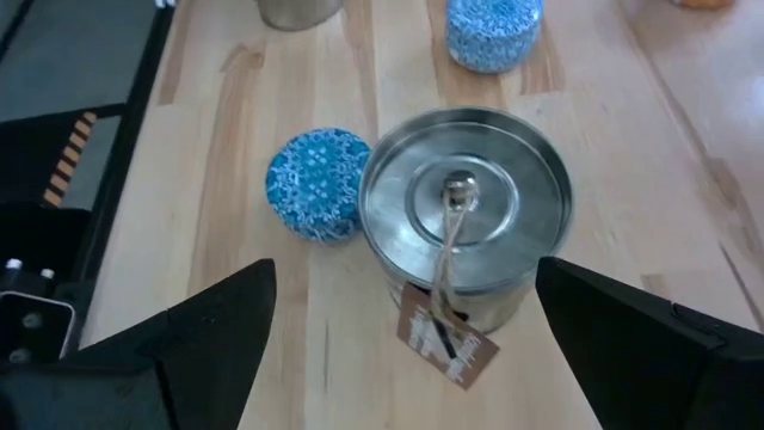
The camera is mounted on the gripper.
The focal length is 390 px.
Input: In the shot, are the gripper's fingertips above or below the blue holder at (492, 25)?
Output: below
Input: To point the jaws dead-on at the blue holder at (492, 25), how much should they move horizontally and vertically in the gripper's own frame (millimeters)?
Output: right by 59 millimeters / up by 81 millimeters
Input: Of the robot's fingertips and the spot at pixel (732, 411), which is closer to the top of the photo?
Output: the robot's fingertips
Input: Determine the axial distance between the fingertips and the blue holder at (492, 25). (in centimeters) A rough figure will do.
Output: 17 centimeters
